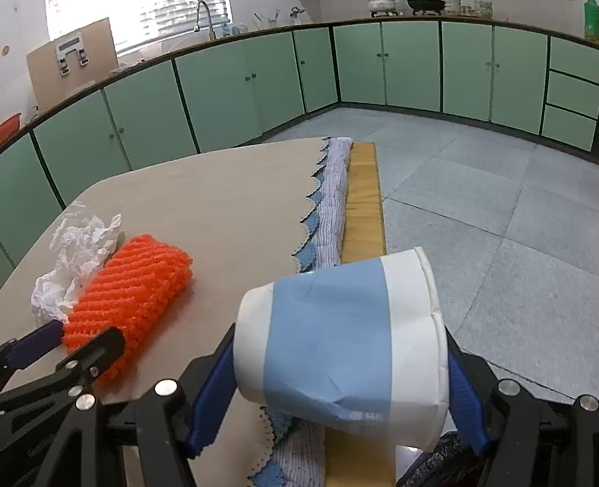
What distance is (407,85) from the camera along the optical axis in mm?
1872

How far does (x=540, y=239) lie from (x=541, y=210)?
207 millimetres

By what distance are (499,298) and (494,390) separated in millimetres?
806

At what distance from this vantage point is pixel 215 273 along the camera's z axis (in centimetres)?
22.0

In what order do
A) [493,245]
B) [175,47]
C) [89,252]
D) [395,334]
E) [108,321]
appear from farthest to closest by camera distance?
[175,47] > [493,245] > [89,252] > [108,321] > [395,334]

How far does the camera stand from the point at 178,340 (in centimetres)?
17.8

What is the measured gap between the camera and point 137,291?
175 mm

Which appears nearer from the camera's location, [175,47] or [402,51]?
[175,47]

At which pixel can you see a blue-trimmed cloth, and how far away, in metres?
[332,205], 0.252 metres

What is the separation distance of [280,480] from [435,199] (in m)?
1.175

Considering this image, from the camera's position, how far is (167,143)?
1559mm

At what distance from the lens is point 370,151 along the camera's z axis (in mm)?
363

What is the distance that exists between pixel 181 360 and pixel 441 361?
5.75 inches

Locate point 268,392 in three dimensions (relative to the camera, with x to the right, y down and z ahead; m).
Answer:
(-0.012, 0.051, 0.095)

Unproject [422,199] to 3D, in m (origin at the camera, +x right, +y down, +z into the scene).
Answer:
(0.483, -0.180, 1.123)

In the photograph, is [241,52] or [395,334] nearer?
[395,334]

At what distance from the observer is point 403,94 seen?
194.7 centimetres

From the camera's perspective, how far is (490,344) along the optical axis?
0.597 m
